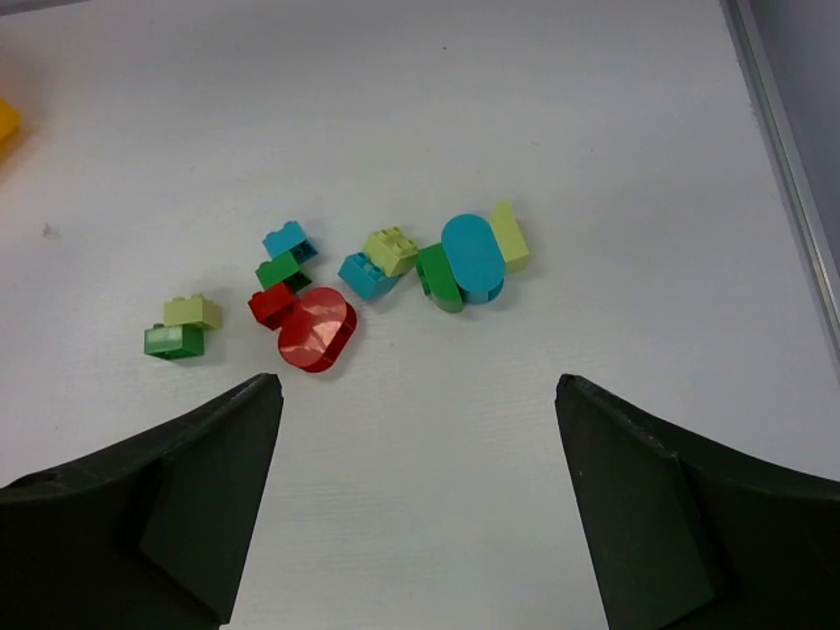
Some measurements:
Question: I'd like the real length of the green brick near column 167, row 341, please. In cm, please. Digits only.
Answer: 4.1

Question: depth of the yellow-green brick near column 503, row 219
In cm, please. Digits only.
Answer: 38.1

